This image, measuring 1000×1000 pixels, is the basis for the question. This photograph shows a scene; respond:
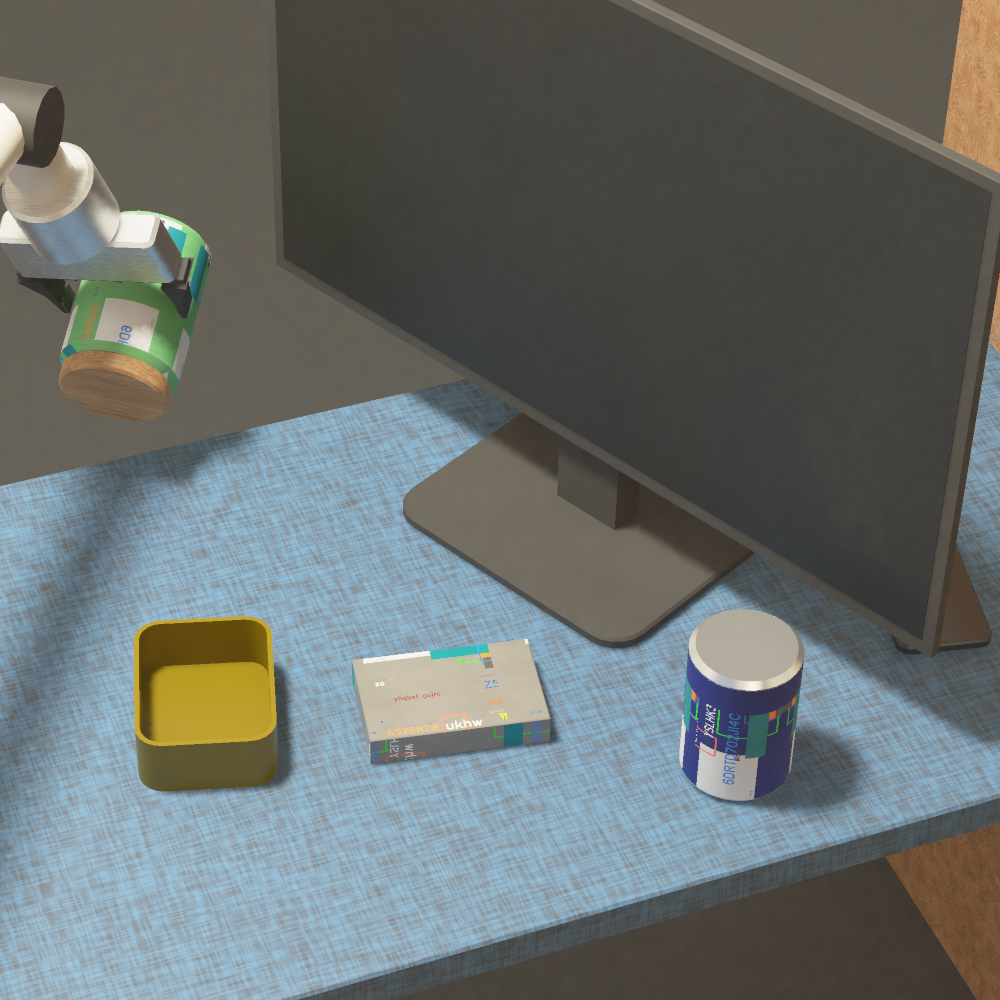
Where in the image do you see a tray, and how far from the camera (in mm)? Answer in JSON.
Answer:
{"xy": [205, 704], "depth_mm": 2031}

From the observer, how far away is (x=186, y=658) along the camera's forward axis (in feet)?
6.74

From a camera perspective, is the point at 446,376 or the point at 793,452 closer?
the point at 793,452

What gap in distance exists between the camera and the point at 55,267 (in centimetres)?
210.4

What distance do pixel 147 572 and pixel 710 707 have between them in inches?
17.36

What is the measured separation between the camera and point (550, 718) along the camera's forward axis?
200.1 centimetres

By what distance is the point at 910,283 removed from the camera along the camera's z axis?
71.37 inches

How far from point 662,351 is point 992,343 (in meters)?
0.43

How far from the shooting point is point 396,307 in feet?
7.19

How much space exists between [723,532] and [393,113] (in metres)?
0.37

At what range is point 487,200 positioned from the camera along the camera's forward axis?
6.749ft

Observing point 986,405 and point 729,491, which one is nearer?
point 729,491

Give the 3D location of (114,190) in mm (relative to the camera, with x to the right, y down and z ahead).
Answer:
(-452, -363, 3543)

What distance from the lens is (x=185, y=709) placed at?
2.03 m

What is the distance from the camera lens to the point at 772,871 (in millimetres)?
1947

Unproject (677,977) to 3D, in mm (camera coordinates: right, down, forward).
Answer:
(157, 422, 2676)

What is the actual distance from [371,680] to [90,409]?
0.32 metres

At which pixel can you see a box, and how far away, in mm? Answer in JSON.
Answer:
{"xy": [450, 701], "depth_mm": 2010}

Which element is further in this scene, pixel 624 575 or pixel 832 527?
pixel 624 575
